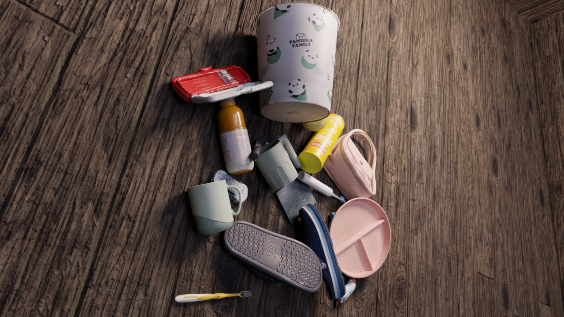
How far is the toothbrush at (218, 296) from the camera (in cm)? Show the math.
Edge pixels: (174, 298), (251, 295)
Actual size across the view ≈ 16.9 cm
Size in pixels = √((251 − 174)² + (298 − 295)²) = 77 px
Focal length ≈ 400 px
Depth = focal length × actual size / size in pixels = 400 × 16.9 / 77 = 87.8 cm
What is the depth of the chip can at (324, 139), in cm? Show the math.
Edge pixels: (341, 116), (303, 170)
Actual size across the view ≈ 18.8 cm
Size in pixels = √((341 − 303)² + (170 − 116)²) = 66 px
Depth = focal length × actual size / size in pixels = 400 × 18.8 / 66 = 113.9 cm
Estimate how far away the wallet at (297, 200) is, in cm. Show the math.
Edge pixels: (281, 208), (311, 189)
Actual size across the view ≈ 9.7 cm
Size in pixels = √((311 − 281)² + (208 − 189)²) = 36 px
Depth = focal length × actual size / size in pixels = 400 × 9.7 / 36 = 107.8 cm
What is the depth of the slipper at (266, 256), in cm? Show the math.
Edge pixels: (223, 235), (322, 275)
Actual size across the view ≈ 25.6 cm
Size in pixels = √((322 − 223)² + (275 − 235)²) = 107 px
Depth = focal length × actual size / size in pixels = 400 × 25.6 / 107 = 95.7 cm
